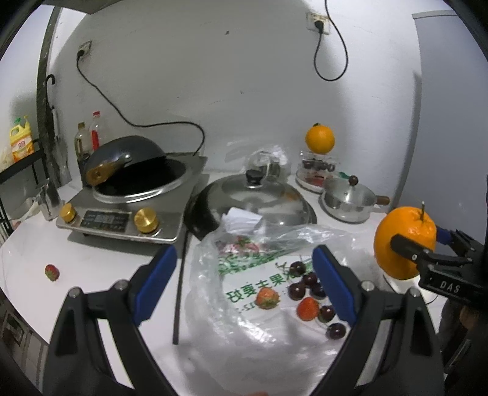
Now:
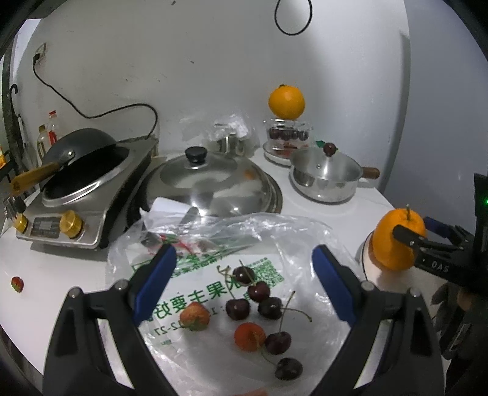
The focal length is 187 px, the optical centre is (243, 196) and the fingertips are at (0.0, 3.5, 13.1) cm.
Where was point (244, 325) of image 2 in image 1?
[304, 301]
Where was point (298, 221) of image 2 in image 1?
[336, 231]
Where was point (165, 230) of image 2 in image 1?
[242, 232]
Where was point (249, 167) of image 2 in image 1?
[290, 190]
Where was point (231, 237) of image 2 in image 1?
[289, 240]
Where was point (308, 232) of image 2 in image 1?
[343, 238]
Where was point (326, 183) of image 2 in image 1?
[350, 207]
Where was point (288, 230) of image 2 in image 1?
[330, 236]
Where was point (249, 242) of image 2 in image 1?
[302, 245]
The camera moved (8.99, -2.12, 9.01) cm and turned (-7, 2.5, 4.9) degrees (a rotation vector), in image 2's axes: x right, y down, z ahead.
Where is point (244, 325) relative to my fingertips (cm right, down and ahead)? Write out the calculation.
Match in image 1: (304, 301)
Lens distortion: too large to triangulate
Depth ≈ 15.3 cm
Right of the camera ≈ 0.1 cm
Down from the camera ≈ 12.8 cm
Offset = (right, down, depth) - fingertips = (0.1, 12.8, 15.3) - (0.0, 3.5, 13.1) = (0.1, 9.3, 2.2) cm
Would the fingertips close on that exact spot? no
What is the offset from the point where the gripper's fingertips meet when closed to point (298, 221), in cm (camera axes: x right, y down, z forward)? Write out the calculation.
Match in image 1: (336, 231)
Lens distortion: too large to triangulate
Depth ≈ 23.6 cm
Right of the camera ≈ 7.3 cm
Down from the camera ≈ 3.2 cm
Offset = (right, down, depth) - fingertips = (7.3, 3.2, 23.6) - (0.0, 3.5, 13.1) = (7.3, -0.3, 10.5) cm
Would the fingertips close on that exact spot? no
